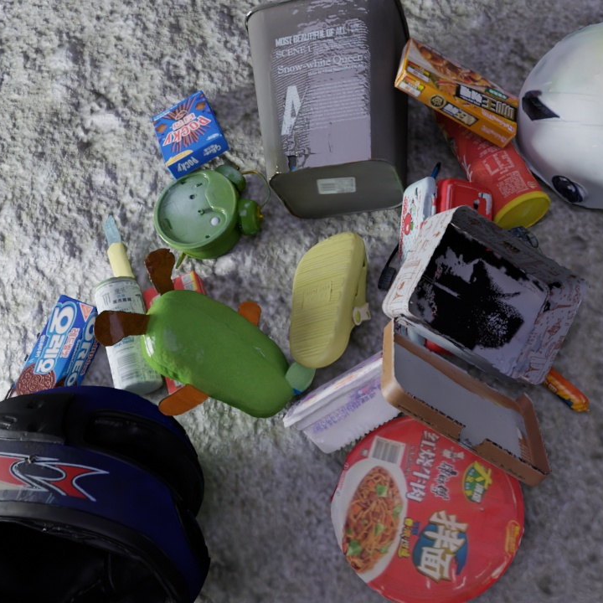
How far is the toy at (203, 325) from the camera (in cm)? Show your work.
Edge pixels: (146, 258), (281, 409)
Physical size across the line of sight ≈ 23.6 cm
Size in pixels = √((281 − 146)² + (409 − 258)²) = 203 px
Focal length ≈ 770 px
Depth = focal length × physical size / size in pixels = 770 × 23.6 / 203 = 89.5 cm
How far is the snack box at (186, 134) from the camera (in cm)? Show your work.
Edge pixels: (160, 152), (216, 119)
Physical size across the line of sight ≈ 8.8 cm
Size in pixels = √((216 − 160)² + (152 − 119)²) = 65 px
Depth = focal length × physical size / size in pixels = 770 × 8.8 / 65 = 104.2 cm
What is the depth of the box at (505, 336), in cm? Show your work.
Edge pixels: (454, 208), (537, 484)
Physical size across the line of sight ≈ 29.0 cm
Size in pixels = √((537 − 454)² + (484 − 208)²) = 288 px
Depth = focal length × physical size / size in pixels = 770 × 29.0 / 288 = 77.5 cm
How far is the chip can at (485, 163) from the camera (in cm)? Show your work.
Edge pixels: (435, 111), (514, 227)
Physical size across the line of sight ≈ 17.3 cm
Size in pixels = √((514 − 435)² + (227 − 111)²) = 140 px
Depth = focal length × physical size / size in pixels = 770 × 17.3 / 140 = 95.2 cm
